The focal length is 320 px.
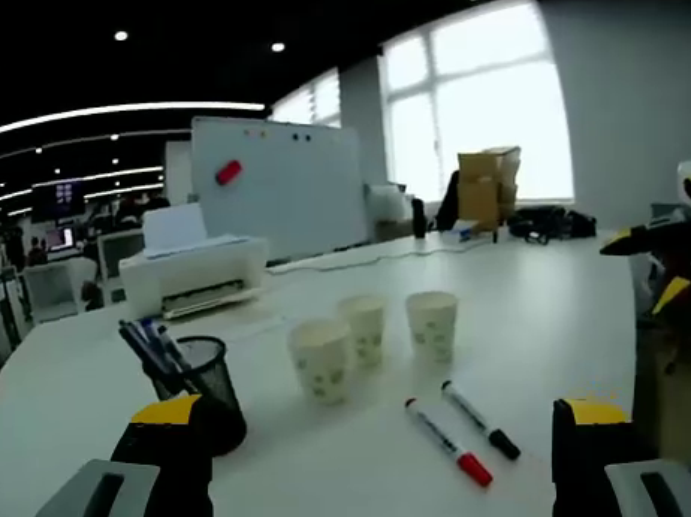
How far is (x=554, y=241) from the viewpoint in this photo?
1147 mm

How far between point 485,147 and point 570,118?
77.3 centimetres

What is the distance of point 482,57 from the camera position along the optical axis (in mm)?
2047

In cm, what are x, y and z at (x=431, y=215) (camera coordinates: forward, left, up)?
(277.9, -77.9, 38.9)

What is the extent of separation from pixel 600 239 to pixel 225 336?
1469 mm

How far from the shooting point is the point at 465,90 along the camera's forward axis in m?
2.27

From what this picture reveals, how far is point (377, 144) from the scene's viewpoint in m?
3.15

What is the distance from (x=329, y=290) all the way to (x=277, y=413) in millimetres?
510

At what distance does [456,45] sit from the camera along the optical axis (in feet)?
7.17

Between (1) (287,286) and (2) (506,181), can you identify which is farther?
(2) (506,181)

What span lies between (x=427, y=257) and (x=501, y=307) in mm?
572

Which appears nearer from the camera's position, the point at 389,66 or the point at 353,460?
the point at 353,460

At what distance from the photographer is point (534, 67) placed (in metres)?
1.74

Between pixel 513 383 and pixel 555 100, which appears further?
pixel 555 100

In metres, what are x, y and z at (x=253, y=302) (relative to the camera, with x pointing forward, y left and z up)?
(0.783, 0.237, -0.113)

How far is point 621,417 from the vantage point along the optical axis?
0.185 feet

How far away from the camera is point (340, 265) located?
1167 mm

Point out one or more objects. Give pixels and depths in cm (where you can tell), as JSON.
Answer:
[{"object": "black-capped marker", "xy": [482, 419], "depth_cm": 24.8}, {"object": "whiteboard", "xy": [280, 183], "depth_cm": 131.2}, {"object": "black mesh pen holder", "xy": [201, 372]}, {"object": "red-capped marker", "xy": [449, 441], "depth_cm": 22.8}, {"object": "cardboard box", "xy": [489, 184], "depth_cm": 147.2}, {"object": "white printer", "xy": [195, 271], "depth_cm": 76.7}]
